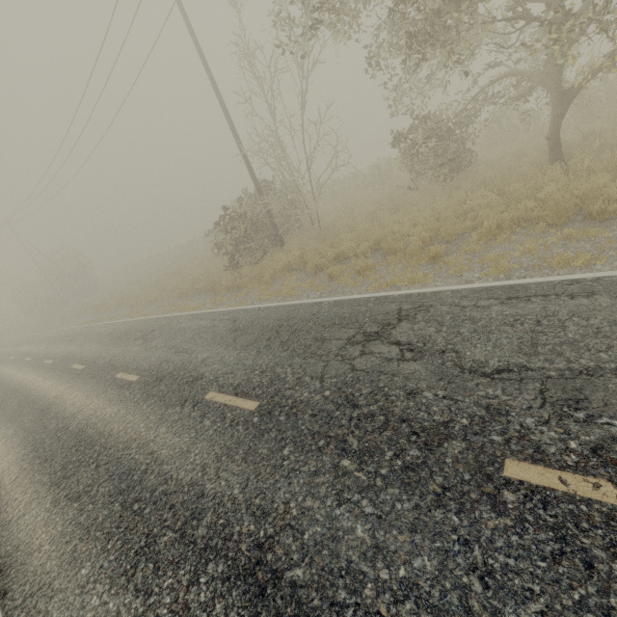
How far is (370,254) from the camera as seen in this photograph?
10.2 metres

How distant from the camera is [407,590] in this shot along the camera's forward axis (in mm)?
2340

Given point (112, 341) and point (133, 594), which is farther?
point (112, 341)

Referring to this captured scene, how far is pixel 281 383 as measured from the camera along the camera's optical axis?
537 centimetres

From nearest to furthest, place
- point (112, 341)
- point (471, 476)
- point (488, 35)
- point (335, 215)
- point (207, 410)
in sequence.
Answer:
point (471, 476) → point (207, 410) → point (488, 35) → point (112, 341) → point (335, 215)

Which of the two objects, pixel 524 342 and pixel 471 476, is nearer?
pixel 471 476

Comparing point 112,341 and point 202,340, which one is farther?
point 112,341

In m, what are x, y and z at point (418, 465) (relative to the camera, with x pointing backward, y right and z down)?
(-3.12, 1.12, 1.58)

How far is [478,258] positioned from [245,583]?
699cm

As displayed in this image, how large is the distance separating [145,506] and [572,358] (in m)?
5.69

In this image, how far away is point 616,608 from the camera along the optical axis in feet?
6.13

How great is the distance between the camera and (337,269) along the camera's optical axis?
10008 mm

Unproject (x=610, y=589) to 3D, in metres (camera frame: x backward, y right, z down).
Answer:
(-1.94, 1.90, 1.77)

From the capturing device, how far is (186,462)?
4625 mm

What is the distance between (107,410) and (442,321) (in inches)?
305

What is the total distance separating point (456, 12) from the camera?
6.99 m

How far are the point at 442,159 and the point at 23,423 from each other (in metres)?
16.0

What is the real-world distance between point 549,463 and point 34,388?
15762mm

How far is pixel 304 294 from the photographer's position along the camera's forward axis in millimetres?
9406

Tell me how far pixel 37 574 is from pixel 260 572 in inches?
138

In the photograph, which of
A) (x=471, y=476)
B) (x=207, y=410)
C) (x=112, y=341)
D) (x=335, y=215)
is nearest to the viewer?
(x=471, y=476)

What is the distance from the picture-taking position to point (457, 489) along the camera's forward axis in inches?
110
